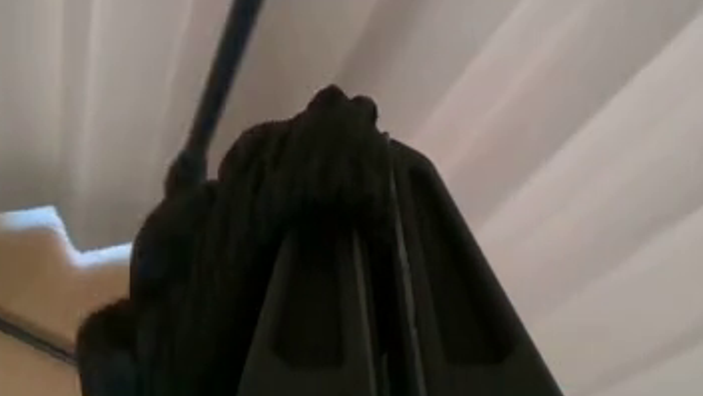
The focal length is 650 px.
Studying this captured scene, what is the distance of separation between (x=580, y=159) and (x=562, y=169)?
2.7cm

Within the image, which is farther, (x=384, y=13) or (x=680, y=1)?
(x=384, y=13)

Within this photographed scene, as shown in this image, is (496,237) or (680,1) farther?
(496,237)

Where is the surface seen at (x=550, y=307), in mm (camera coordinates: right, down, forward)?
(309, 169, 1032)

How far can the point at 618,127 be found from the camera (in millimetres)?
743

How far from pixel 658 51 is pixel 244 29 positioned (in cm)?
44.8

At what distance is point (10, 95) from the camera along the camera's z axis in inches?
39.82

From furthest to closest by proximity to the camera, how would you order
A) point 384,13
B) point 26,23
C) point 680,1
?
point 26,23
point 384,13
point 680,1

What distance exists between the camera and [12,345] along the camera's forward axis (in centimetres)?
118.4

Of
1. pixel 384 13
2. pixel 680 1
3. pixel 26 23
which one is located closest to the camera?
pixel 680 1

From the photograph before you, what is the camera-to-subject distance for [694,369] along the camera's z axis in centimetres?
103.3

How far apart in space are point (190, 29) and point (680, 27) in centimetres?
58.0

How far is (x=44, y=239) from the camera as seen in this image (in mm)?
1323

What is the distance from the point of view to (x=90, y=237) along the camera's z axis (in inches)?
49.53

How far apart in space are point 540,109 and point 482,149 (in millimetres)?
101

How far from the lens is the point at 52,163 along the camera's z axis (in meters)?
1.187

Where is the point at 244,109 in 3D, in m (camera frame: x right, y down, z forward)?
(-0.147, -0.123, 0.889)

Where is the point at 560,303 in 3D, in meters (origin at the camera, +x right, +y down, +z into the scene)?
(0.321, 0.161, 1.021)

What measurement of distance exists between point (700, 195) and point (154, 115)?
0.763 m

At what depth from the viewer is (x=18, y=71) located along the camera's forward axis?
38.22 inches

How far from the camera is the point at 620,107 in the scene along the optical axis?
723mm

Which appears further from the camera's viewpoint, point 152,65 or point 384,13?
point 152,65

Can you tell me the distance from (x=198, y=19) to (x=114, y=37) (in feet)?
0.407
